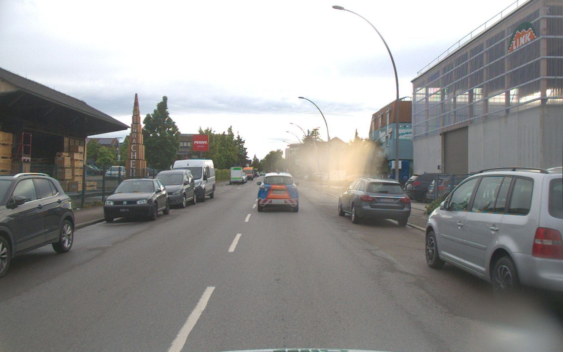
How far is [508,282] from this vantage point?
545 centimetres

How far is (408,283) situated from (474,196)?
1.55 m

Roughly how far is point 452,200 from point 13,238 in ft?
23.3

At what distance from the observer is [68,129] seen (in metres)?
38.3

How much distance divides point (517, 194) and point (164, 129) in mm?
45043

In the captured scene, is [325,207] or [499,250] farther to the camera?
[325,207]

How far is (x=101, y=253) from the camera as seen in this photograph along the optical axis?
31.4ft

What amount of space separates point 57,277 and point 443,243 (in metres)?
6.18

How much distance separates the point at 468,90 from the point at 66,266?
38.5m

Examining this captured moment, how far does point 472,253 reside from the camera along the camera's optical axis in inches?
263

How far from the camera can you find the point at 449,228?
7.50m

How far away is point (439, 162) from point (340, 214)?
105 ft

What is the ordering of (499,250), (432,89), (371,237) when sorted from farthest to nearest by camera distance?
(432,89) → (371,237) → (499,250)

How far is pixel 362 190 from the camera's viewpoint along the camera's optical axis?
15057 mm

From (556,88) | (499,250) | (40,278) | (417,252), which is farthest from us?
(556,88)

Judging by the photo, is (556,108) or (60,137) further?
(60,137)

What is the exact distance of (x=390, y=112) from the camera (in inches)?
2662

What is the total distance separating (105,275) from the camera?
24.3 feet

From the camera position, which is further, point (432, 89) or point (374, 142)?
point (374, 142)

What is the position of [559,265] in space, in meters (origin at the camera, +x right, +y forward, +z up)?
(2.86, 4.95, -0.91)

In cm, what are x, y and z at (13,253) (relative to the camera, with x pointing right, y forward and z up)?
(-439, 762, -123)

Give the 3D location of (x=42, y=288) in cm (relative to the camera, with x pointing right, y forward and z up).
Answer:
(-341, 664, -154)

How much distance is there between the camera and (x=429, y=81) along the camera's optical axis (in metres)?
51.3
